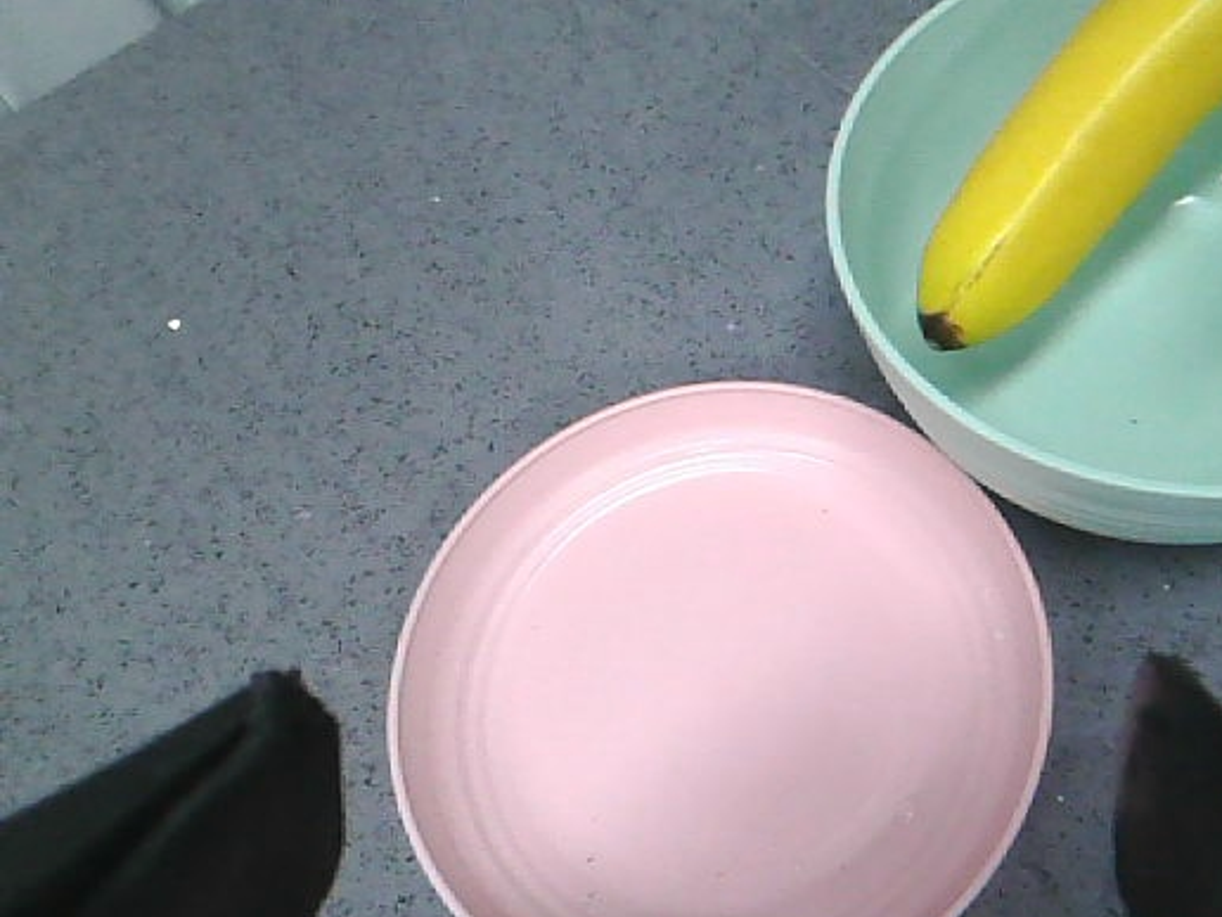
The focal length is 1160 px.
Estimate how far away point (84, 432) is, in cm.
45.0
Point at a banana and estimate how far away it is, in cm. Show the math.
Position in the image: (1145, 67)
Endpoints: (1043, 72), (1150, 180)
Size in the image = √((1150 - 1043)² + (180 - 72)²) = 152 px
True size ≈ 4.1 cm
Depth = focal length · true size / size in the image = 1160 · 4.1 / 152 = 31.3 cm
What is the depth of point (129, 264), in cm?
49.0
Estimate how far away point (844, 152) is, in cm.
33.1
